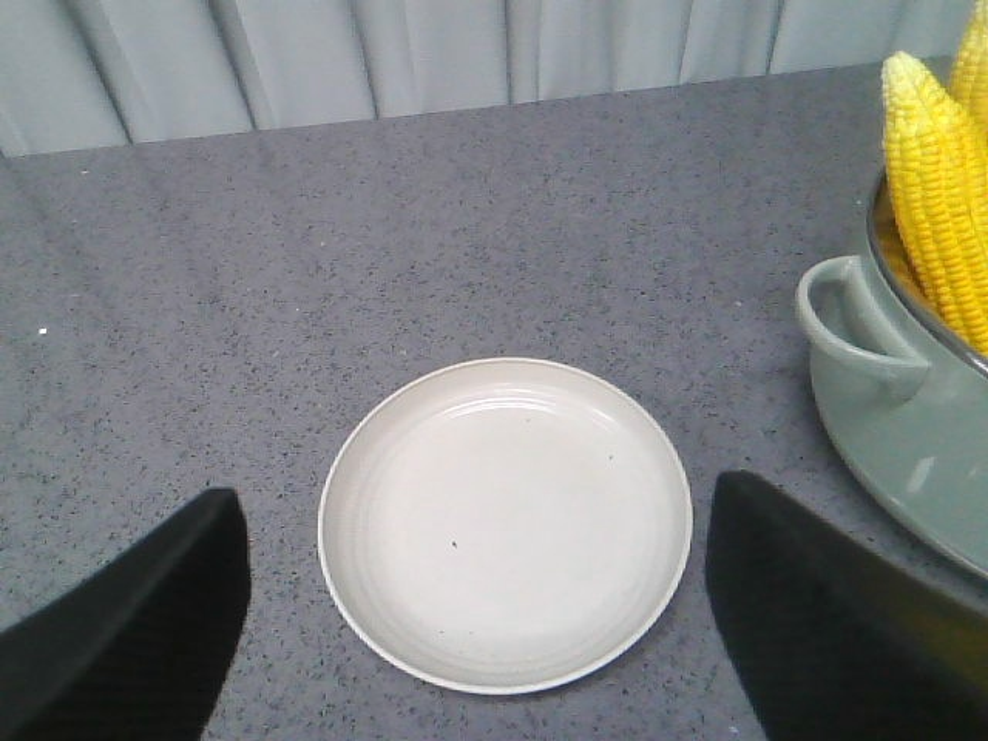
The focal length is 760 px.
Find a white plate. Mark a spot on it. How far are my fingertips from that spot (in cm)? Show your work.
Where the fingertips would meet: at (479, 528), depth ≈ 12.0 cm
White plate: at (505, 513), depth ≈ 41.6 cm
Ahead = object depth - fingertip depth = 41.6 - 12.0 = 29.6 cm
Right of the fingertips ≈ 1.5 cm
Down from the fingertips ≈ 6.6 cm
Total distance = √(ahead² + right² + down²) = √(29.6² + 1.5² + 6.6²) = 30.4 cm
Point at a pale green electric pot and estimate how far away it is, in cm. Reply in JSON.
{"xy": [900, 386], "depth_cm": 33.4}
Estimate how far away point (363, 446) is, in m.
0.438
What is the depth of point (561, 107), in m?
0.712
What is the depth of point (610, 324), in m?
0.516
